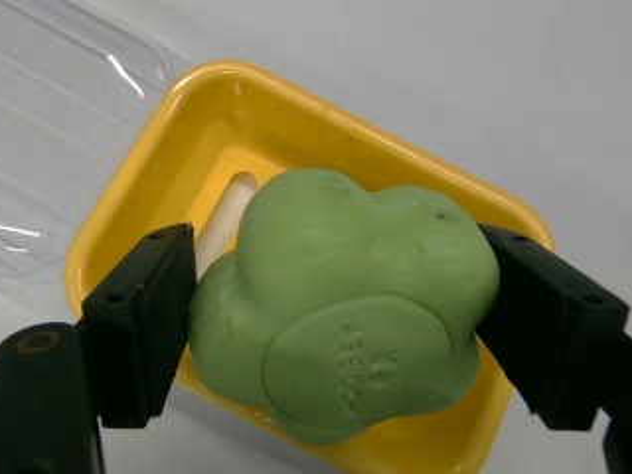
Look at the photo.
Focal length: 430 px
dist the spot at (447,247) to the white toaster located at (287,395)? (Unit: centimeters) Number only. not in frame
Locate the yellow soap dish with one point. (172,149)
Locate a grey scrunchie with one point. grey scrunchie not found
